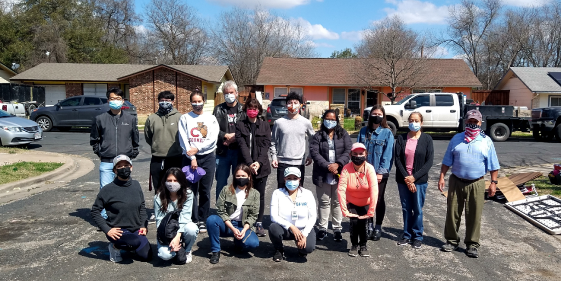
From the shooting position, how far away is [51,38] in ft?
133

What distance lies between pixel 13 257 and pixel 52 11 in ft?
154

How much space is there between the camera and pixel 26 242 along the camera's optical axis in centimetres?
523

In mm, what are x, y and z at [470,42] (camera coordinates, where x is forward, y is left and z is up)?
(47000, -21070, 10823)

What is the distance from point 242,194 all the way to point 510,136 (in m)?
18.2

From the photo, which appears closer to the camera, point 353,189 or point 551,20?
point 353,189

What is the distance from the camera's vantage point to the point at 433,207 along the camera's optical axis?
23.7ft

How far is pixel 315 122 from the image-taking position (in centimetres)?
2239

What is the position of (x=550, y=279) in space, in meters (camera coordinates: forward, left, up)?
(4.36, -2.77, -1.43)

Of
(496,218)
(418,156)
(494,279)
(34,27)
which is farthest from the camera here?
(34,27)

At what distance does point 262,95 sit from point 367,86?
746 centimetres

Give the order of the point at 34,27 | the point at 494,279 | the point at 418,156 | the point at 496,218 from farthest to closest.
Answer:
1. the point at 34,27
2. the point at 496,218
3. the point at 418,156
4. the point at 494,279

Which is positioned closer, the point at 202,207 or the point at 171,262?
the point at 171,262

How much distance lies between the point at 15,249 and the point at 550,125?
18.6m

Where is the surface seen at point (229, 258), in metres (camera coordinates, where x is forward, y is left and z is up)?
(4.83, 0.58, -1.34)

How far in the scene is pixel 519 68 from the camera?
105 feet

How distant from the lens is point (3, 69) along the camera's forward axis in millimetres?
35875

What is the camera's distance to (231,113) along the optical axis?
601 cm

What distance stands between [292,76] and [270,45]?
1899 centimetres

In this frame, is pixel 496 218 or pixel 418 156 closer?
pixel 418 156

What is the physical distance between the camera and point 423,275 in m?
4.42

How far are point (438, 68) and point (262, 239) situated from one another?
28.6 meters

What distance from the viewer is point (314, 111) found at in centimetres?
2955
